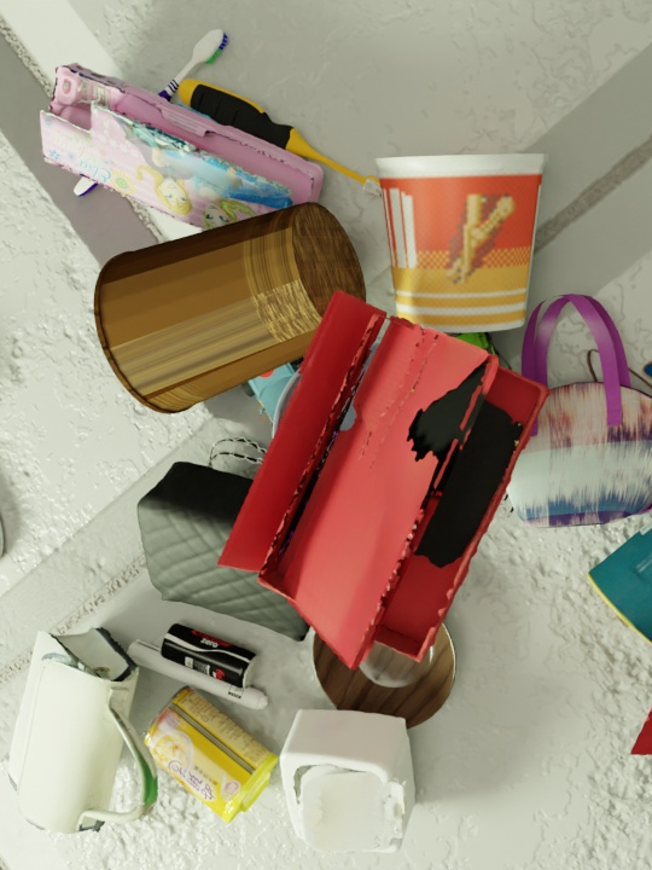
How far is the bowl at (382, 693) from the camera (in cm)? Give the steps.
Edges: (316, 676), (455, 676)
Physical size ≈ 11.2 cm
Apparent size = 455 − 316 = 139 px
Focal length ≈ 1110 px
Distance = focal length × physical size ÷ apparent size = 1110 × 11.2 ÷ 139 = 89.4 cm
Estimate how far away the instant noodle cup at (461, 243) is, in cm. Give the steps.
Edges: (460, 155), (460, 333)
Physical size ≈ 13.0 cm
Apparent size = 333 − 155 = 178 px
Distance = focal length × physical size ÷ apparent size = 1110 × 13.0 ÷ 178 = 81.1 cm
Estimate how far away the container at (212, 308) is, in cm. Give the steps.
Edges: (101, 346), (362, 274)
Physical size ≈ 20.5 cm
Apparent size = √((362 − 101)² + (346 − 274)²) = 271 px
Distance = focal length × physical size ÷ apparent size = 1110 × 20.5 ÷ 271 = 84.0 cm
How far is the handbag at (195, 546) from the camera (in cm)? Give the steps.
Edges: (175, 463), (303, 639)
Physical size ≈ 17.9 cm
Apparent size = √((303 − 175)² + (639 − 463)²) = 218 px
Distance = focal length × physical size ÷ apparent size = 1110 × 17.9 ÷ 218 = 91.1 cm
